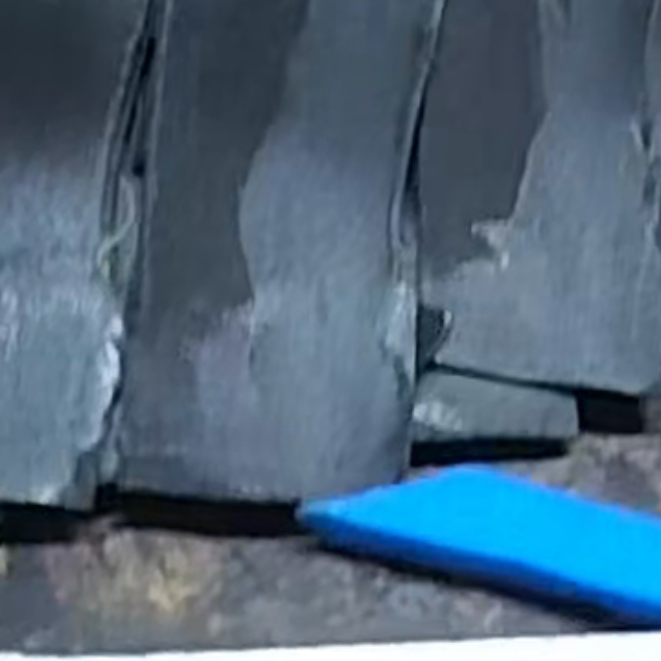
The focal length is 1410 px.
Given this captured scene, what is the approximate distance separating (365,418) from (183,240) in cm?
7.6

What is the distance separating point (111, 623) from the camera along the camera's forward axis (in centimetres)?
40.7

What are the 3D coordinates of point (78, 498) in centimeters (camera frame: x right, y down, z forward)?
(-7.2, 4.8, 41.1)

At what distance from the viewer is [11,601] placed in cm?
41.1

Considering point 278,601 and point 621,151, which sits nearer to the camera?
point 278,601

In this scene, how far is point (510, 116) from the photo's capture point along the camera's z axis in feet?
1.479

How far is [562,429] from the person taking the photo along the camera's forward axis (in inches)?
17.08

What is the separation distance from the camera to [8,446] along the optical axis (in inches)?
16.19

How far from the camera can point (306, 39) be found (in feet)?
1.399

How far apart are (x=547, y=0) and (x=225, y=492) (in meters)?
0.186

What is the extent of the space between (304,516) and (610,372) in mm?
107

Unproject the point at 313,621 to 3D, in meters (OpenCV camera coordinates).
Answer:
(-0.005, 0.084, 0.406)

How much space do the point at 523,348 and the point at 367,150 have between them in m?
0.078

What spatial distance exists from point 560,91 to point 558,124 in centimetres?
1.1

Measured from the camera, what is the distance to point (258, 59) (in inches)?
16.74

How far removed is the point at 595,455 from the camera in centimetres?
44.6

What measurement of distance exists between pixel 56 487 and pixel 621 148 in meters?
0.207

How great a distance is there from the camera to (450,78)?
448 millimetres

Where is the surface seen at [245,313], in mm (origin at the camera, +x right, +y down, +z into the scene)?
(-25, -5, 422)
